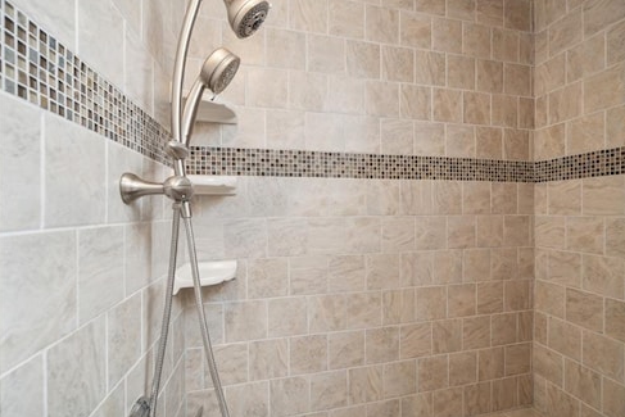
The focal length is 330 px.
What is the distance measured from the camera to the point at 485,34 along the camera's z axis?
5.17 ft

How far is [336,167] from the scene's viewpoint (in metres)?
1.47

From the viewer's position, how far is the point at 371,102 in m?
1.49

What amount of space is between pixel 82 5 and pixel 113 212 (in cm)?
37

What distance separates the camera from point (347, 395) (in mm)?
1472

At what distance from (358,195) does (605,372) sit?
1.26 m

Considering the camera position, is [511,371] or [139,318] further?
[511,371]

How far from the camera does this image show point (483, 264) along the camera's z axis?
5.19 ft

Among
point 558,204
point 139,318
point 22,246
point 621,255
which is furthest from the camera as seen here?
point 558,204

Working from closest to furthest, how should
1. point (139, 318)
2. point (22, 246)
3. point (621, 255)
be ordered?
point (22, 246)
point (139, 318)
point (621, 255)

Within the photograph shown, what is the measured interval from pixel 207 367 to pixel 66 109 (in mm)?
1144

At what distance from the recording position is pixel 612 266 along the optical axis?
1236 millimetres

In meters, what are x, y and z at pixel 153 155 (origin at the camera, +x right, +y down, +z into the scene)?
(-0.45, -0.15, 1.00)

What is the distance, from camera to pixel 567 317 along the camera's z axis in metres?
1.44

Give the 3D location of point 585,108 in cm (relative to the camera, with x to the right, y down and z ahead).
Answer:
(122, -45, 135)

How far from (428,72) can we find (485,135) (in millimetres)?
430

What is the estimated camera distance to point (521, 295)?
161cm

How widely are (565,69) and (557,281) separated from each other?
101 cm

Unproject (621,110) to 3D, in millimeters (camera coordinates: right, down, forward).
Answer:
(1246, -393, 1206)

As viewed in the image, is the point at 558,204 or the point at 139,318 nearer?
the point at 139,318

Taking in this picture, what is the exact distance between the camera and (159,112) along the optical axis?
1074 millimetres

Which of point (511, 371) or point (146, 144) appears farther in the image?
point (511, 371)

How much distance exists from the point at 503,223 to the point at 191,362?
1548 mm
